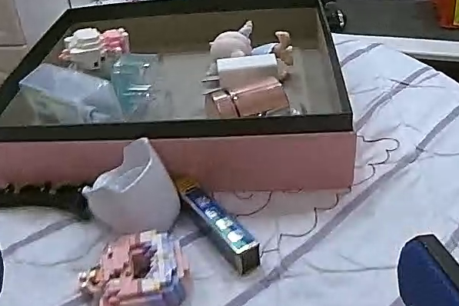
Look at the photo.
Q1. What displacement of the pink box at x=171, y=155, in camera-frame left/right, up/down and forward/back, would make it coincide with the pale lilac cup at x=134, y=190?
(a) left by 2.0cm, down by 1.7cm, back by 3.6cm
(b) right by 2.0cm, down by 1.7cm, back by 3.6cm
A1. a

Q2. In relation to the dark tube, is the pink block toy right or left in the image?
(a) right
(b) left
A2. b

Q3. For moving the pink block toy to the pink box at x=171, y=155, state the direction in the image: up or down.
(a) up
(b) down
A3. a

